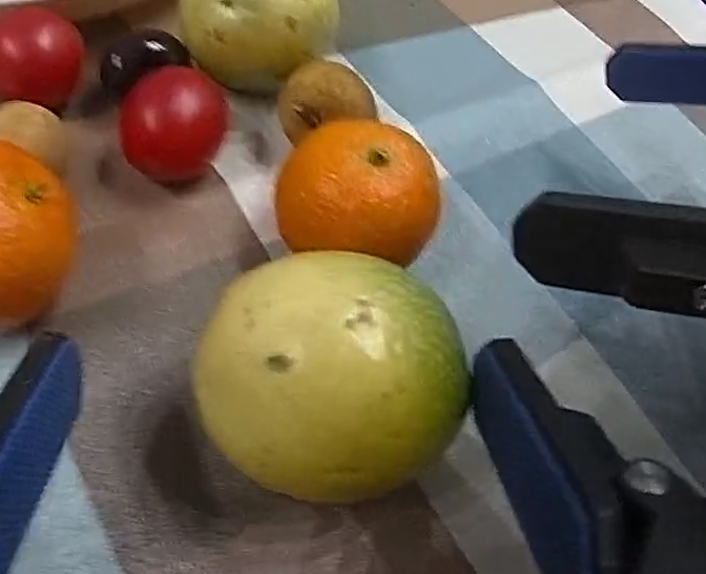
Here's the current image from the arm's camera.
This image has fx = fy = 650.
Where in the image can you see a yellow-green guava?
(330, 376)

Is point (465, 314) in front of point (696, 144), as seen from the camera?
Yes.

